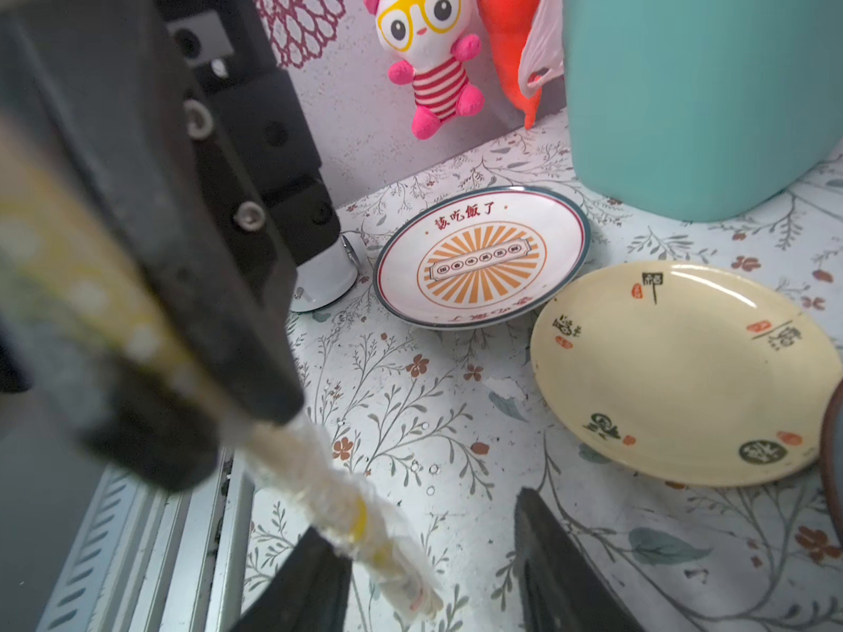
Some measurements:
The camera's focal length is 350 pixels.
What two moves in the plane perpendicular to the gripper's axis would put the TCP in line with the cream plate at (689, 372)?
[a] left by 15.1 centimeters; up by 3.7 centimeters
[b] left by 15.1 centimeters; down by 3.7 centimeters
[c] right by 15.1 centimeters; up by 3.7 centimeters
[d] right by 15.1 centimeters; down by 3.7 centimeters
d
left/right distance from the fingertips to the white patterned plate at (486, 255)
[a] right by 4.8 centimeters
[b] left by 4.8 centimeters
a
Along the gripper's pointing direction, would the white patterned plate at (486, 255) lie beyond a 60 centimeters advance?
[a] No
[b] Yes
a
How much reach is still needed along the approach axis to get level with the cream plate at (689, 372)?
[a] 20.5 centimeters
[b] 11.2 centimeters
b
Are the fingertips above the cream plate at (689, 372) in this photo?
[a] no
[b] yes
a
